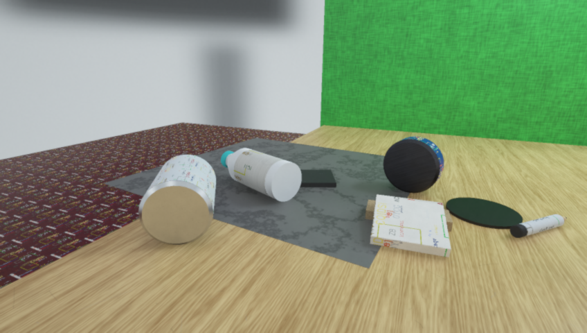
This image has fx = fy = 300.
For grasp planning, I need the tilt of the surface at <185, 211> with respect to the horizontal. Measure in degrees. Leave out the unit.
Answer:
90
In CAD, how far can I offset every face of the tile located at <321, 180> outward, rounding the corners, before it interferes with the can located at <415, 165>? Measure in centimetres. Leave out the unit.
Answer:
8.0
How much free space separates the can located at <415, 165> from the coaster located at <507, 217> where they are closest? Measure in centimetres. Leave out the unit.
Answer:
3.0
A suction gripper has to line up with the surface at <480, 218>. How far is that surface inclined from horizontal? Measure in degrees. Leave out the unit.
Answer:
0
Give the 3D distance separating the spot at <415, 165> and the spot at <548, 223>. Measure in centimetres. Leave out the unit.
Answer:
16.8
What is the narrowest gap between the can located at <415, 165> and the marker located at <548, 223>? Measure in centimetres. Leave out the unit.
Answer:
11.3
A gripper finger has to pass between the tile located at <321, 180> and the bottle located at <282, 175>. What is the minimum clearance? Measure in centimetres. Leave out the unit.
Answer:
2.0
